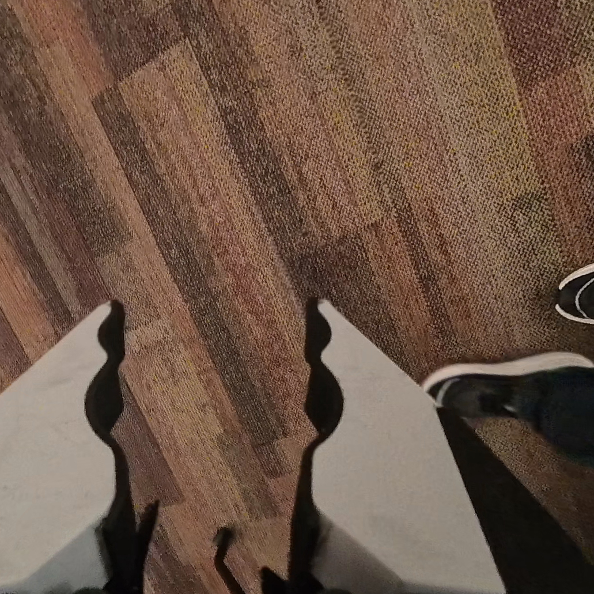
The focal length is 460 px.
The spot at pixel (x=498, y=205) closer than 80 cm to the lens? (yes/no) no
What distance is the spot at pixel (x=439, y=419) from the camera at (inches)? I'd say 3.6 in.
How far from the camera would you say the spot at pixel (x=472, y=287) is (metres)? I'd say 1.039 m.
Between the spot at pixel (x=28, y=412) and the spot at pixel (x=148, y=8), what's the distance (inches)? Just about 44.2 in.
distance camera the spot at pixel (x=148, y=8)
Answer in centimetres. 99.1 cm.
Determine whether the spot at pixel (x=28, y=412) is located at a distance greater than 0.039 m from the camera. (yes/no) yes
